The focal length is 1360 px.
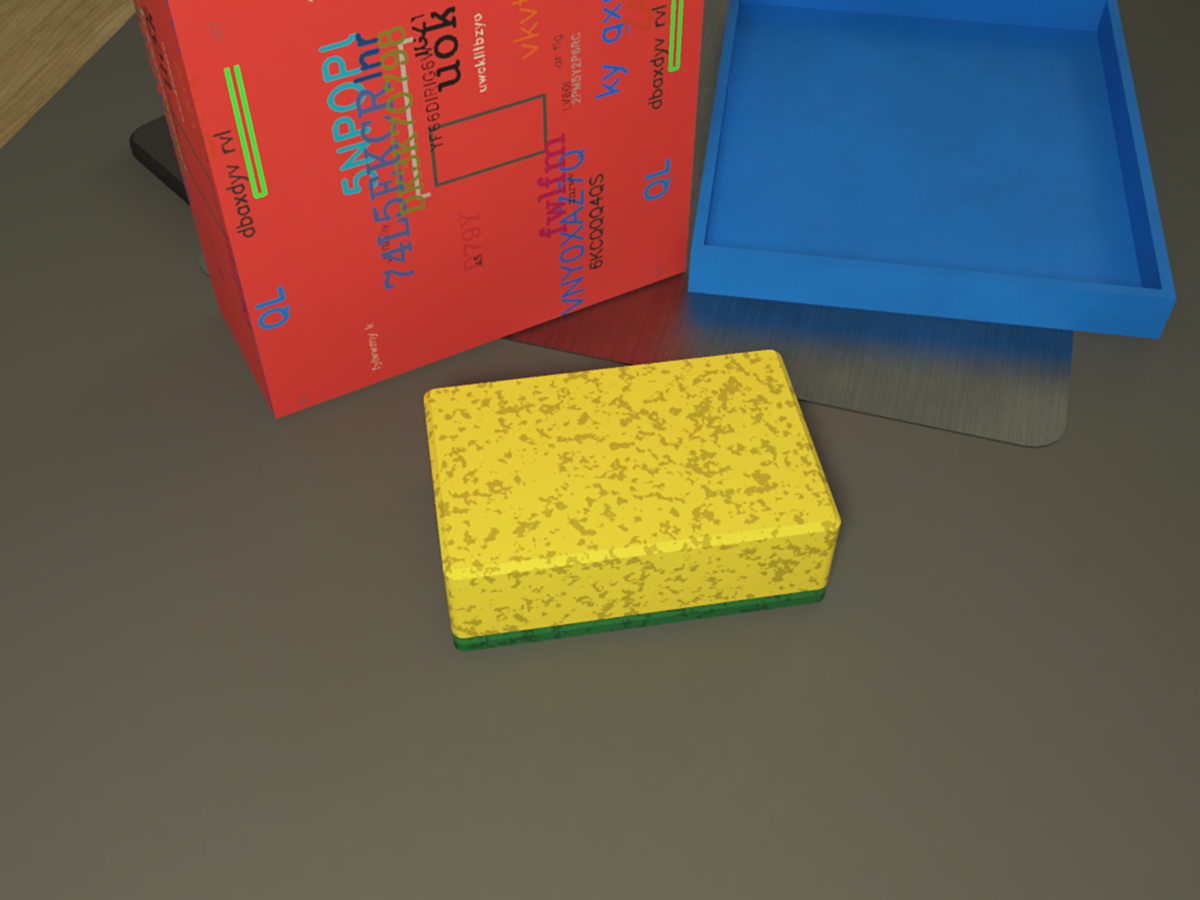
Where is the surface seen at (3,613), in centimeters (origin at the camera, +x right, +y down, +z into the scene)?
(-17.5, 4.8, 39.8)

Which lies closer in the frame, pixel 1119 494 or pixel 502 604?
pixel 502 604

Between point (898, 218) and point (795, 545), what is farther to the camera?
point (898, 218)

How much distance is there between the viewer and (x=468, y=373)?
18.28 inches

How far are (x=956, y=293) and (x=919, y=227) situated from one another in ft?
0.155

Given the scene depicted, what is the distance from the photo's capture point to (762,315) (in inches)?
19.01

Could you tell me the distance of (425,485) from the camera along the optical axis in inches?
16.98

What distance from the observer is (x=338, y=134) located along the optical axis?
1.261ft

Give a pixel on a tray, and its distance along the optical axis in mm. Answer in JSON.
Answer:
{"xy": [933, 164], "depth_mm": 536}

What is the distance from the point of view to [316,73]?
0.368 metres

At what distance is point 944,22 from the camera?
605 mm

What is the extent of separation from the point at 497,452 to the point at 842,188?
210 mm

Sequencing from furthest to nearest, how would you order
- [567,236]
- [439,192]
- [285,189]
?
[567,236], [439,192], [285,189]

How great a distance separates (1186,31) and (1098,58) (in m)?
0.055

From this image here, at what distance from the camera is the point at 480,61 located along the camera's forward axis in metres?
0.391

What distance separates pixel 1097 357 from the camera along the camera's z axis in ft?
1.544

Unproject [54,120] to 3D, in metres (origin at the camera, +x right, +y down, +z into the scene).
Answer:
(-0.225, -0.136, 0.560)

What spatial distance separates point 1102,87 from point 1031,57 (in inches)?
1.33
